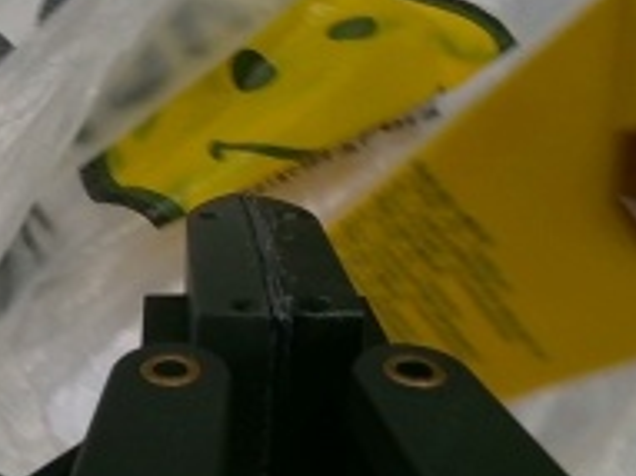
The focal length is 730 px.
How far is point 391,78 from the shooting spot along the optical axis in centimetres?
18.1

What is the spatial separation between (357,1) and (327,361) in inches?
4.81

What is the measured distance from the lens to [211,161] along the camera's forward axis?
151 mm

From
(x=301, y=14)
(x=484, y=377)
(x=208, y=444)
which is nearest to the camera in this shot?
(x=208, y=444)

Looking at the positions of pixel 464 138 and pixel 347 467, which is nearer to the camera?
pixel 347 467

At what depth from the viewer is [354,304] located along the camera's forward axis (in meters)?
0.08

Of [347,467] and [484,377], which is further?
[484,377]

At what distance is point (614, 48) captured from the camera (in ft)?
0.28

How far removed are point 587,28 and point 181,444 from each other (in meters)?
0.06

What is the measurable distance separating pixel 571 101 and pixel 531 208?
16 millimetres

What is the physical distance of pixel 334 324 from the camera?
0.08 meters

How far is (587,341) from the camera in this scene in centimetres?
10.7

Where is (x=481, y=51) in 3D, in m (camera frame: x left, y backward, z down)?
(-0.040, -0.197, -0.048)

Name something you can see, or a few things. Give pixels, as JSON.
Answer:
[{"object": "bag", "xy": [18, 164]}]

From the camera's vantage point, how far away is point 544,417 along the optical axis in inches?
7.42

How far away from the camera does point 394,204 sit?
115 mm

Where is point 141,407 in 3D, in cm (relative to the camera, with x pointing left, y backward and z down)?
(1.7, -6.7, 1.6)

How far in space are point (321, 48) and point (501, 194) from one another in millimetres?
83
